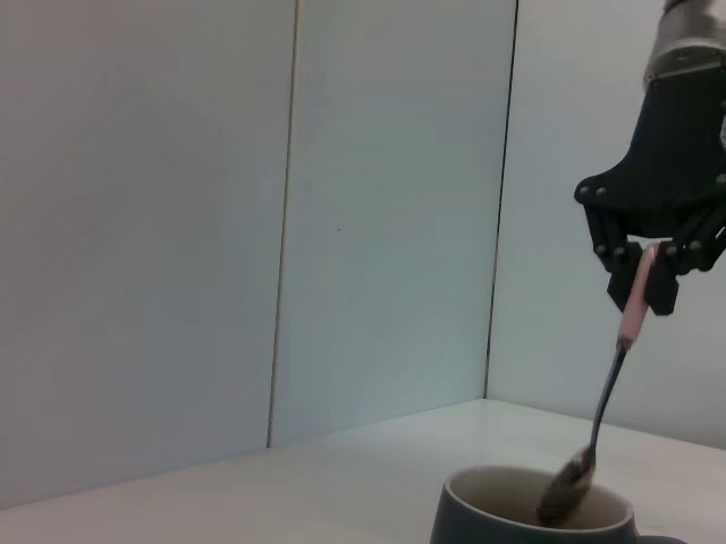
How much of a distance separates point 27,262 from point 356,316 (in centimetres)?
35.4

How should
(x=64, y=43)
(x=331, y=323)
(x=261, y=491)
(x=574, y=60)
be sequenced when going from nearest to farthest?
(x=64, y=43) < (x=261, y=491) < (x=331, y=323) < (x=574, y=60)

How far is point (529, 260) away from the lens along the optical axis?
944mm

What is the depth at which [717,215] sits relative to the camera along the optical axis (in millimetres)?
390

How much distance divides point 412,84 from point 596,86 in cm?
27.3

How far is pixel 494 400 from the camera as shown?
0.965 metres

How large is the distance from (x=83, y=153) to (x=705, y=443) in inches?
29.07

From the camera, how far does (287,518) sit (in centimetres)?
49.4

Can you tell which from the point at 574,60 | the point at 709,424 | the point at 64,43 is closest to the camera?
the point at 64,43

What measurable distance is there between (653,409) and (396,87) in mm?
497

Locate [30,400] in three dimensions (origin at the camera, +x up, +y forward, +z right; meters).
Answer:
(-0.085, 0.473, -0.220)

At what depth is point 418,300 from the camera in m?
0.822

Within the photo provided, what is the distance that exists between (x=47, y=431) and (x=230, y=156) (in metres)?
0.254

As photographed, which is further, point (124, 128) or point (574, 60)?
point (574, 60)

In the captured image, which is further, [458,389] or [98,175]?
[458,389]

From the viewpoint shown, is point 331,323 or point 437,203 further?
point 437,203

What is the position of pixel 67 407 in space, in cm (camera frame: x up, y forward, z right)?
(-9.4, 49.5, -20.4)

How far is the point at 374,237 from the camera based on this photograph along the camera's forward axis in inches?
29.32

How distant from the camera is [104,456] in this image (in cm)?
52.3

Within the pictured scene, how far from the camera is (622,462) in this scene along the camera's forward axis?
700 mm

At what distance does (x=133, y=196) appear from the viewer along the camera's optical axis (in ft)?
1.694

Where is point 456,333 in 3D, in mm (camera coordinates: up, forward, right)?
(-77, 901, 132)

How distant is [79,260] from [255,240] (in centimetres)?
16.3
